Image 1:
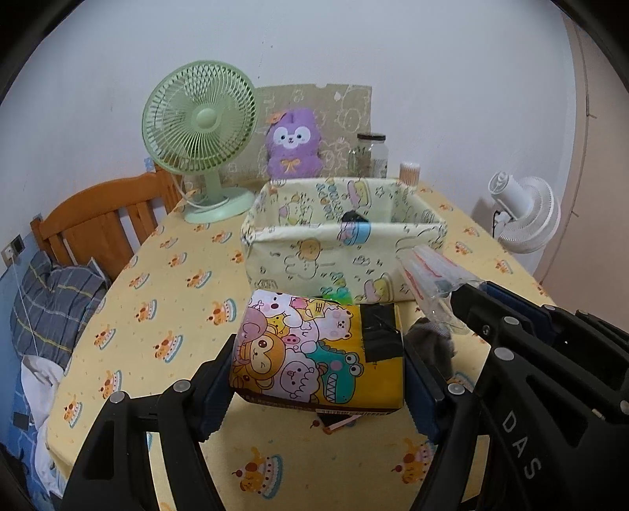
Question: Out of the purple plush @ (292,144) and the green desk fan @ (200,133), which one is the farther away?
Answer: the purple plush

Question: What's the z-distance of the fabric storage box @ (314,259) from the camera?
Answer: roughly 21.8 centimeters

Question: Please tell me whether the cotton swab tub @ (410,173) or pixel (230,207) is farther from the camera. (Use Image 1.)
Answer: the cotton swab tub @ (410,173)

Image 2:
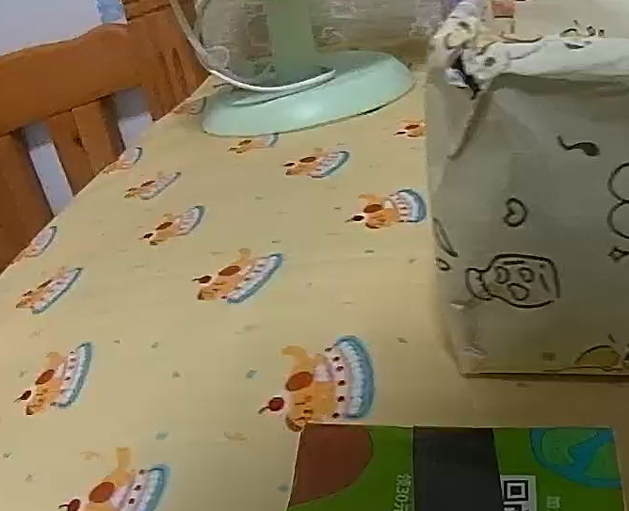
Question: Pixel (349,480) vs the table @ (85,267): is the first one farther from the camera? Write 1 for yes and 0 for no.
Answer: 0

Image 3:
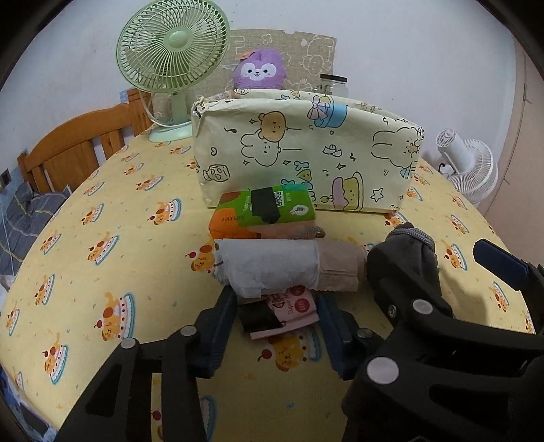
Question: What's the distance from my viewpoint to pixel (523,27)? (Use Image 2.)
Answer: roughly 23.5 centimeters

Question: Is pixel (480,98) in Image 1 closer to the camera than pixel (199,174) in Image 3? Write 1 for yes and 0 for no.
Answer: 0

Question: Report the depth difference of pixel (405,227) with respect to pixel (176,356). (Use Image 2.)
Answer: roughly 4.2 centimeters

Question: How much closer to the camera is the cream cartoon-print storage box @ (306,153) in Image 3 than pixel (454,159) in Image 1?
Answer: 48.8 centimeters

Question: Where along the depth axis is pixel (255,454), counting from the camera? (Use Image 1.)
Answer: roughly 14.1 centimeters

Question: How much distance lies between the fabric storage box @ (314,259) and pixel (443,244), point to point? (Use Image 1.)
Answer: roughly 12.7 centimeters

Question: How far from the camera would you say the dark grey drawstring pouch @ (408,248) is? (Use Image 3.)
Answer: roughly 11.6 centimeters

